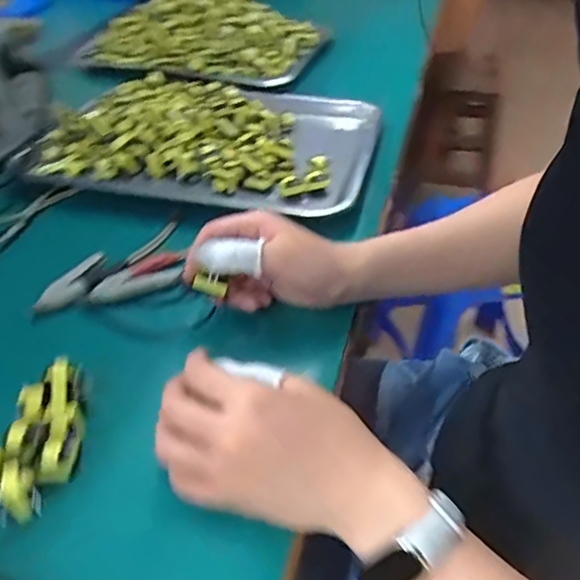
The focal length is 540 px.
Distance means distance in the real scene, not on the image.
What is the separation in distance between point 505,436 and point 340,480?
0.119 m

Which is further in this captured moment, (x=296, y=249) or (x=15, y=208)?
(x=15, y=208)

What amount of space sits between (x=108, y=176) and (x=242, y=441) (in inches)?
16.09

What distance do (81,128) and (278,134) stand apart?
237 millimetres

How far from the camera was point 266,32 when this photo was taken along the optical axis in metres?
0.801

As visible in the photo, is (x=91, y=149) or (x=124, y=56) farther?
(x=124, y=56)

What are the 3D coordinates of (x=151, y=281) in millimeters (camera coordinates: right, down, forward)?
(-122, -7, 470)

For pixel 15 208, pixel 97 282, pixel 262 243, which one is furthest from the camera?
pixel 15 208

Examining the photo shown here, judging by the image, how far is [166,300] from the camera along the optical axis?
458mm

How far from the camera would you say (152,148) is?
602 mm

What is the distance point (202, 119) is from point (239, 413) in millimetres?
442

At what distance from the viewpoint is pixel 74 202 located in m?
0.582

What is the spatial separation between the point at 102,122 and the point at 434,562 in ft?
1.909

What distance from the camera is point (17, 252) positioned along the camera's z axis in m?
0.527

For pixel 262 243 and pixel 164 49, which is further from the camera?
pixel 164 49

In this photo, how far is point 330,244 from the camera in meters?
0.410

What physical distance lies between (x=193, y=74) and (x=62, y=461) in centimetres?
62.3

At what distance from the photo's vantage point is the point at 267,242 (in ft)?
1.309

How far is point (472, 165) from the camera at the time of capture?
177.8 cm

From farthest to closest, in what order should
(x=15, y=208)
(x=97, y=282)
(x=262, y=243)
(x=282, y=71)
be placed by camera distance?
1. (x=282, y=71)
2. (x=15, y=208)
3. (x=97, y=282)
4. (x=262, y=243)

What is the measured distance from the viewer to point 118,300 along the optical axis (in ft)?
1.495

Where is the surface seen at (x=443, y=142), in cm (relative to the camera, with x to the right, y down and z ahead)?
(50.8, -48.8, 177.3)

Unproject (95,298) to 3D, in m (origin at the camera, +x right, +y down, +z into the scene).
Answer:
(-0.163, 0.007, 0.450)
